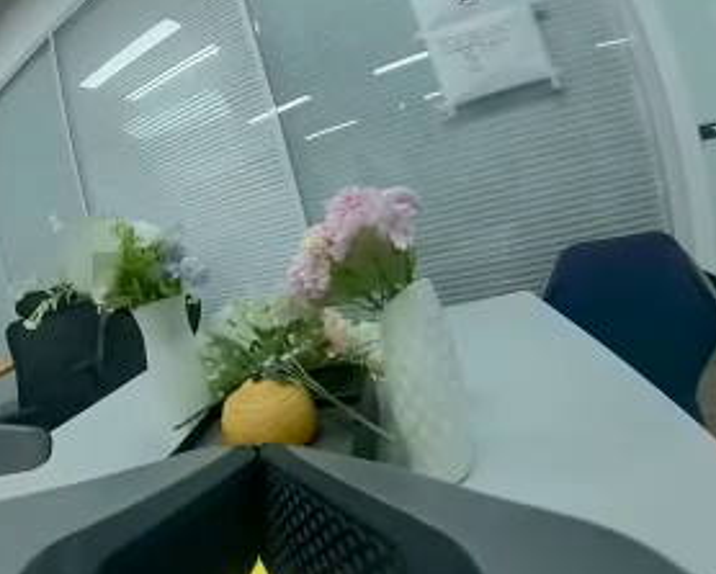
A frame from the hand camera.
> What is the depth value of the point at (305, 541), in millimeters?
Estimated at 86 millimeters.
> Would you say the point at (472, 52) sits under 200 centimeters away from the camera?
yes
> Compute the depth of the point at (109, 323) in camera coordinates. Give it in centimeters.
Roughly 130.0 centimeters from the viewpoint.
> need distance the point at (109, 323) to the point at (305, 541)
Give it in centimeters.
I get 153.4 centimeters.
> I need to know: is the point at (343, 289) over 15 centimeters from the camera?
yes
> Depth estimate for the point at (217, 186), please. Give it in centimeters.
It's about 133.6 centimeters away.
